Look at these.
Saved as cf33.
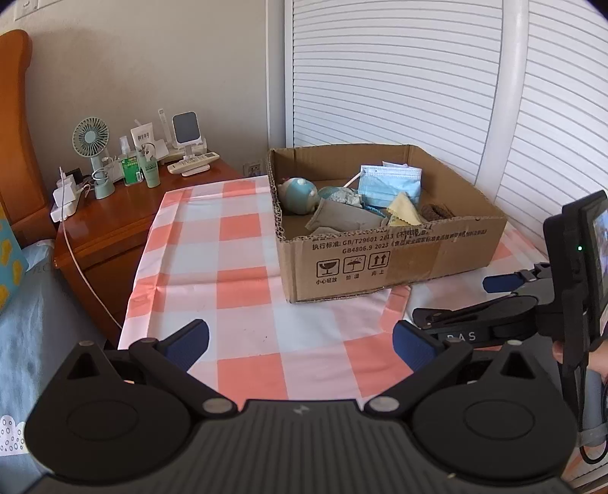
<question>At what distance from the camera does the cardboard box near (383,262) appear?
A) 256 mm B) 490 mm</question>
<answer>A</answer>
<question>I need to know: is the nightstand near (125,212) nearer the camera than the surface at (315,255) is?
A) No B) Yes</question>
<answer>A</answer>
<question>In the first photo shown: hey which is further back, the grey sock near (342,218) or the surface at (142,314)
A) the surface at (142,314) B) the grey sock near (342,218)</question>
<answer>B</answer>
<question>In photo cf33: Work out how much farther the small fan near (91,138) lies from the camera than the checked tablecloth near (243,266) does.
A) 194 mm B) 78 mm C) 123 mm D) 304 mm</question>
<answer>A</answer>
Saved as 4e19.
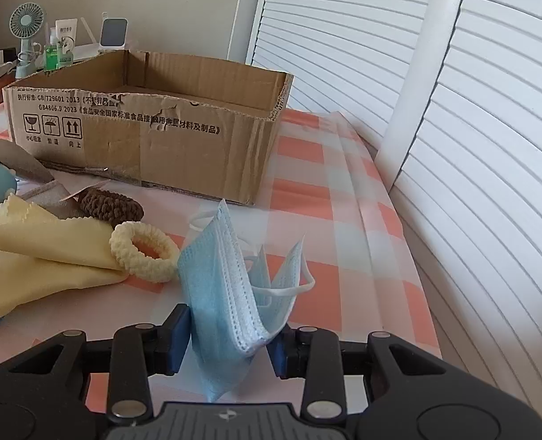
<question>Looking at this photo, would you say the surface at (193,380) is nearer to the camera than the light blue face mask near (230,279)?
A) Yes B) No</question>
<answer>B</answer>
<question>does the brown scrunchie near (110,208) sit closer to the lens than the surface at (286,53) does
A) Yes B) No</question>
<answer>A</answer>
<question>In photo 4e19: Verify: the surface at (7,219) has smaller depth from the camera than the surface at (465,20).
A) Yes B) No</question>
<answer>A</answer>
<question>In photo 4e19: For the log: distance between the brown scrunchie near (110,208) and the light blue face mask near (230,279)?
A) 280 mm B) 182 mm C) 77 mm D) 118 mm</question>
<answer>D</answer>
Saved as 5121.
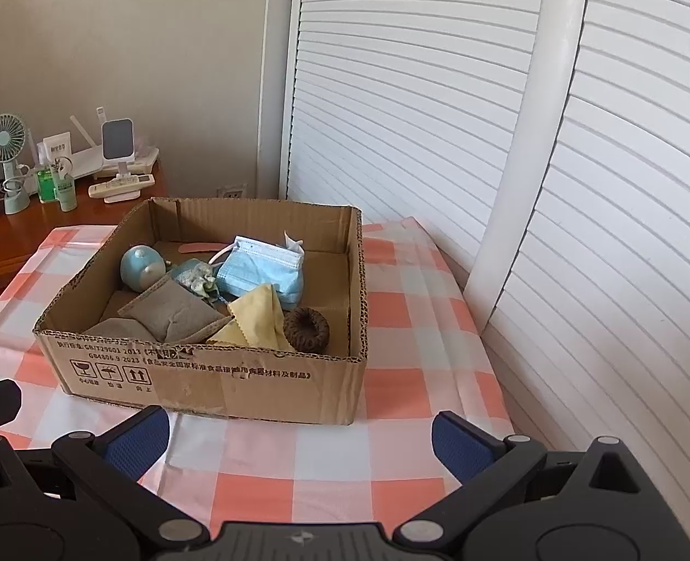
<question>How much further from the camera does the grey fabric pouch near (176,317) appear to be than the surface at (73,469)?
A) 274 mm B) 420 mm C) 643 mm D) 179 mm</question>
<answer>A</answer>
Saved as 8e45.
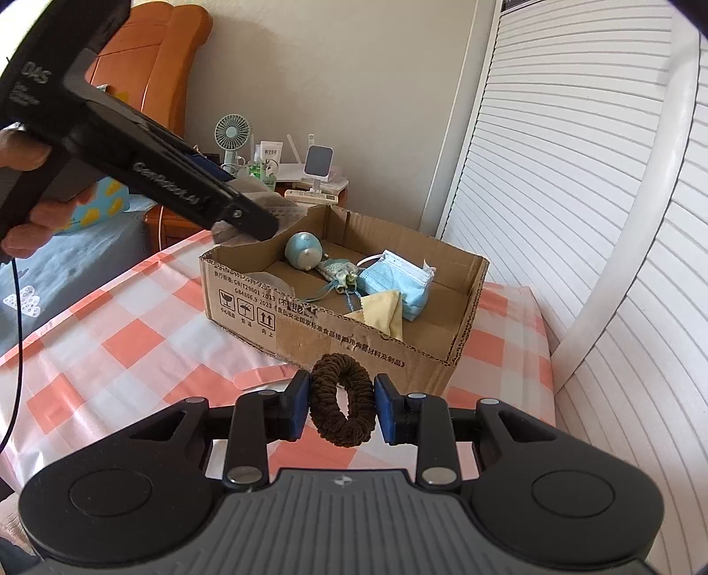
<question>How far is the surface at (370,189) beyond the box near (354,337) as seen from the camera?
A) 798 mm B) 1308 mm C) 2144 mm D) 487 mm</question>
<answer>A</answer>
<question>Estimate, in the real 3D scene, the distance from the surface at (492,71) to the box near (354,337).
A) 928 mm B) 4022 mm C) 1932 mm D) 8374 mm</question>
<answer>A</answer>
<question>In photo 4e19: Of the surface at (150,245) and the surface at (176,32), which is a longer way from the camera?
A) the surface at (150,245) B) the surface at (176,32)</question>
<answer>B</answer>
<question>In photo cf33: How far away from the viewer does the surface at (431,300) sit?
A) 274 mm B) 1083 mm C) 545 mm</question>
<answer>A</answer>
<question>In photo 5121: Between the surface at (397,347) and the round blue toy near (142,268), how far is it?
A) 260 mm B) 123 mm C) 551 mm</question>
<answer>A</answer>
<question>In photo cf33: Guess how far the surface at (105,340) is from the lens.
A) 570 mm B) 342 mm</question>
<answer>A</answer>
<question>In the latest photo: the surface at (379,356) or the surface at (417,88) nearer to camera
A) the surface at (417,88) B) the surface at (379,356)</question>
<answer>B</answer>
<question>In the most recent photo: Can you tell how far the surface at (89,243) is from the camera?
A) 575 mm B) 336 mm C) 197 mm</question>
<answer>A</answer>
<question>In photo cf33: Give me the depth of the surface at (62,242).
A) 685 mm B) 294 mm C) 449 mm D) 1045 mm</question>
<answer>C</answer>
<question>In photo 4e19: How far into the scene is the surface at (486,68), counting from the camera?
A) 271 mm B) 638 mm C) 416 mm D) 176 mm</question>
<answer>A</answer>
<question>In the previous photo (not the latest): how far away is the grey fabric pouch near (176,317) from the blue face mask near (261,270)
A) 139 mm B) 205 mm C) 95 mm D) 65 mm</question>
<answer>C</answer>
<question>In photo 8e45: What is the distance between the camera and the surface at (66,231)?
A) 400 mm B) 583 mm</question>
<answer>B</answer>
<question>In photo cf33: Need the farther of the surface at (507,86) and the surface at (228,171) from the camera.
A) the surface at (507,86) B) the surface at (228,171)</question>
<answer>B</answer>
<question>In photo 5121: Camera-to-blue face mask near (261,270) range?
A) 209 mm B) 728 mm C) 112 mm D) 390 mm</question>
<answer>D</answer>
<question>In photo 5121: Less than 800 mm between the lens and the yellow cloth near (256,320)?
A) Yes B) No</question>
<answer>A</answer>
